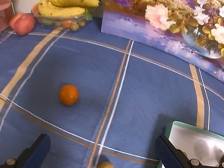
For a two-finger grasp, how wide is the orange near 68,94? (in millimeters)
Around 36 millimeters, I'd say.

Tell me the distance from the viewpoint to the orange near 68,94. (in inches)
8.2 inches from the camera.

